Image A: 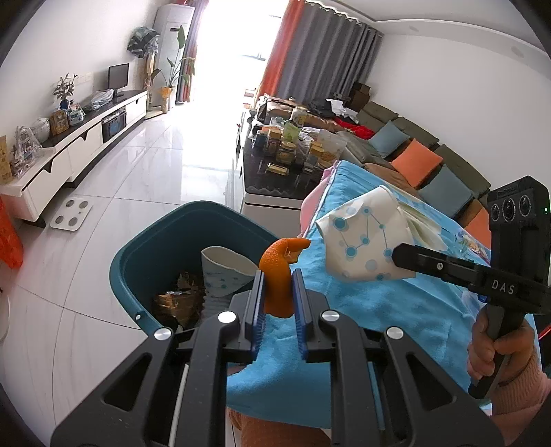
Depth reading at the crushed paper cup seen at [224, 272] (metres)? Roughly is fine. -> 0.3
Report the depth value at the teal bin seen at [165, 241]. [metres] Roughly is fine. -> 0.3
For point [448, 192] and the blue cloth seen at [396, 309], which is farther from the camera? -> point [448, 192]
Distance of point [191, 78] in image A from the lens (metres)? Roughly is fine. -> 2.5
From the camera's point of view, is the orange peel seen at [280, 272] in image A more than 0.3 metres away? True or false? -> false
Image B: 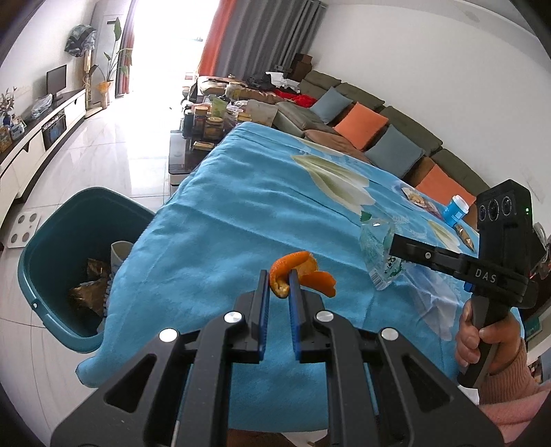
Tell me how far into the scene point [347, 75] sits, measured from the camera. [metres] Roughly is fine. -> 2.2
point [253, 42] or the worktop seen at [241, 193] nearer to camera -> worktop seen at [241, 193]
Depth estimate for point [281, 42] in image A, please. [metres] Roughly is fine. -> 2.4
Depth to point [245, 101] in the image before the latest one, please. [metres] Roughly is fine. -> 3.4
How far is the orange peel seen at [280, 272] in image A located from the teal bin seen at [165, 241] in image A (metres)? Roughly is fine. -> 0.2
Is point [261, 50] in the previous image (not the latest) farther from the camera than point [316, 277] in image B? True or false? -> true
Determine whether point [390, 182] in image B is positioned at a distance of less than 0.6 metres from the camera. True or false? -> true
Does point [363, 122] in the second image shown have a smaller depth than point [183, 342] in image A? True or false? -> false
